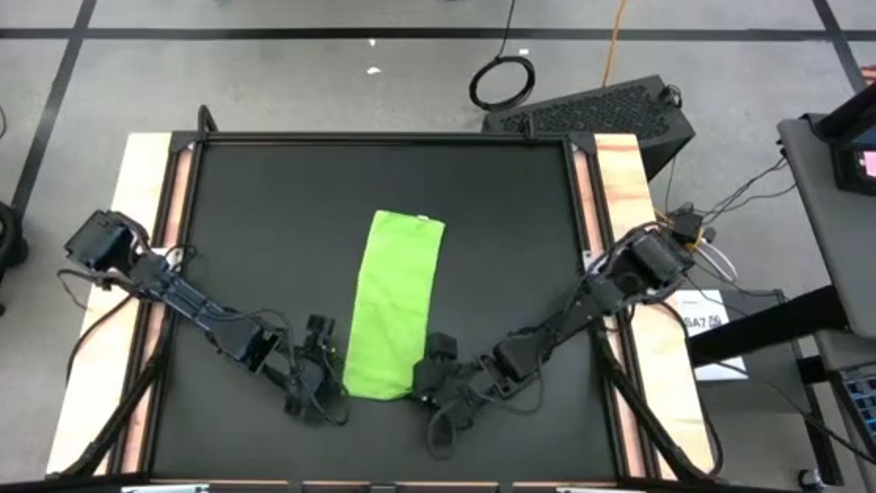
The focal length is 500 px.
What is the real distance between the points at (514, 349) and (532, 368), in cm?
3.7
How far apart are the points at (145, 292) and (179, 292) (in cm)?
4.6
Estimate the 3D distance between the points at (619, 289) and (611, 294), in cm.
1.3
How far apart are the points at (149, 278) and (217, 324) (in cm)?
12.7
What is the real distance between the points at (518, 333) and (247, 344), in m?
0.413
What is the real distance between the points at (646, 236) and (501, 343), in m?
0.259
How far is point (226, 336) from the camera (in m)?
0.746
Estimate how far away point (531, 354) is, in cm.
74.3
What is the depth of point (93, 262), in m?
0.662
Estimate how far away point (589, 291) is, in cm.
67.0
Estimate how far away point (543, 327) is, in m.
0.726
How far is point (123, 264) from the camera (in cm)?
76.5
